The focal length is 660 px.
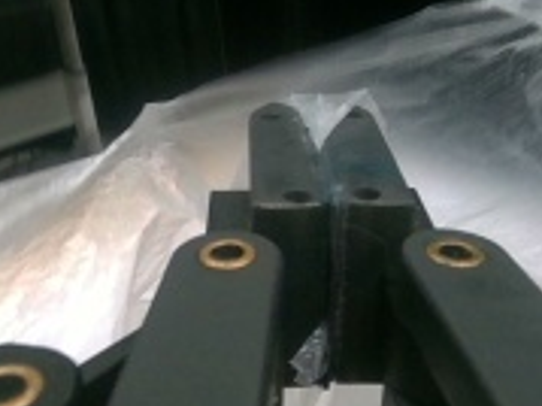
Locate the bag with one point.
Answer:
[4, 289]

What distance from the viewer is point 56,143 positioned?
5.767 ft

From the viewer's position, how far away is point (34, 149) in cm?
172.4

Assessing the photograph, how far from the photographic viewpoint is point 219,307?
6.9cm

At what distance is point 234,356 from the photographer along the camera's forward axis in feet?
0.204

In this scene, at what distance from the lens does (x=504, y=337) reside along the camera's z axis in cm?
6.5

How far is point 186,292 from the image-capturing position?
7.2cm

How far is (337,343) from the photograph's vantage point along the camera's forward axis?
94mm

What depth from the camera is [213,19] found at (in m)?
1.722

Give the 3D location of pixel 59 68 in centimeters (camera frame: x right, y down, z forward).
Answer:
(-55.3, -35.2, 170.9)

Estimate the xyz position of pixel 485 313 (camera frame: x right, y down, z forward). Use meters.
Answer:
(0.023, 0.012, 0.069)

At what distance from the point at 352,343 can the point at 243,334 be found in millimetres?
33

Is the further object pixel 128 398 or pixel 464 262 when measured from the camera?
pixel 464 262

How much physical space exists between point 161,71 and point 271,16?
0.426 m

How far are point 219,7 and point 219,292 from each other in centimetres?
169.8
